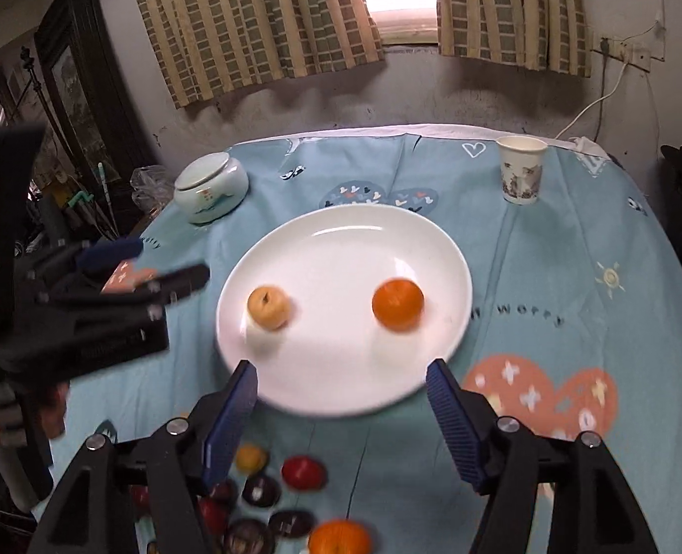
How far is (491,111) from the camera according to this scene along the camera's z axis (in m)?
0.82

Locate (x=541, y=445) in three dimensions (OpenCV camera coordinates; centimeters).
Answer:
(5.9, 4.9, 6.5)

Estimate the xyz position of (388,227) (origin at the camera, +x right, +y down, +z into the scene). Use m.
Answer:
(0.054, -0.058, 0.346)

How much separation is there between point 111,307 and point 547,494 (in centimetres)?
29.9

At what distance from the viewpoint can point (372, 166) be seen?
47.6cm

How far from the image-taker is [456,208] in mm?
371

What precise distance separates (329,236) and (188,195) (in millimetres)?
258

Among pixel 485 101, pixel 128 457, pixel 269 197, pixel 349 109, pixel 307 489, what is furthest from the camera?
pixel 349 109

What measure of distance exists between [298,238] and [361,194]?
0.13 meters

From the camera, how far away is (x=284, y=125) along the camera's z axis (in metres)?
1.10

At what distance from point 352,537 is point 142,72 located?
1.70 meters

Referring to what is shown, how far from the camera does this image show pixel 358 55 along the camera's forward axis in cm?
75.7

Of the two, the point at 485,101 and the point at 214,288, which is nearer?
the point at 214,288

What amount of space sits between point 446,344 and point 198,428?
200 millimetres

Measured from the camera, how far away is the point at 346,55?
2.424ft

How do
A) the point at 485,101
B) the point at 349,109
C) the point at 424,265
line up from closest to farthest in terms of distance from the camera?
the point at 424,265 → the point at 485,101 → the point at 349,109

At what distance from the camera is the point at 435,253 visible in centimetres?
30.4

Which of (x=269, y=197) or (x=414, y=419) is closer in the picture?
(x=414, y=419)

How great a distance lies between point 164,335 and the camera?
4.27 inches

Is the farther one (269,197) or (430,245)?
(269,197)

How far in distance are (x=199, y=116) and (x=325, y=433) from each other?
54.81 inches

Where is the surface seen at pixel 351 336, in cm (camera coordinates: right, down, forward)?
(1.0, 5.5, 27.9)

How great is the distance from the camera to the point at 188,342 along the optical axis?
1.041ft
